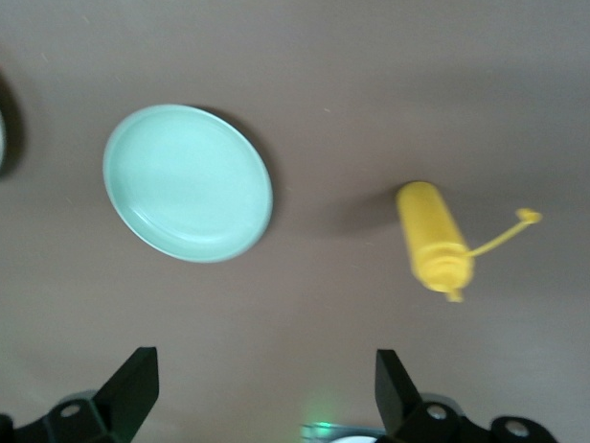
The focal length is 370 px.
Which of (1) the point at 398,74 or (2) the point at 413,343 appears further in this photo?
(2) the point at 413,343

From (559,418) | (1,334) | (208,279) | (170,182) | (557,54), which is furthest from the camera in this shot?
(1,334)

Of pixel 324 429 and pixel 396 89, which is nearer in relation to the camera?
pixel 396 89

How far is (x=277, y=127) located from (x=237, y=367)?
1.358 feet

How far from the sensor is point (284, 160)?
17.04 inches

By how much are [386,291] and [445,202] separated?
14.8 cm

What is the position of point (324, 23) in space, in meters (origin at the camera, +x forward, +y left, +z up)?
(0.360, -0.028, 0.193)

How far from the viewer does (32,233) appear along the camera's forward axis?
0.53m

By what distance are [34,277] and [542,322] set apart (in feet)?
2.46

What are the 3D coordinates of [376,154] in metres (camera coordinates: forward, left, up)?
(0.418, -0.092, 0.075)

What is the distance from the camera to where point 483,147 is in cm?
40.1

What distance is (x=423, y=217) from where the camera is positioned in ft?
1.18

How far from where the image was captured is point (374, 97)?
1.273 ft

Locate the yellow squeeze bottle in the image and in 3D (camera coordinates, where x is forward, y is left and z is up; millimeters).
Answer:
(433, 240), at (321, -120, -16)

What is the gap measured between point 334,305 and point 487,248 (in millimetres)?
214

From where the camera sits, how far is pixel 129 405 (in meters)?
0.12

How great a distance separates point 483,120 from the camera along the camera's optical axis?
0.39 m

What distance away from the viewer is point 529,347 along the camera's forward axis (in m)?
0.53
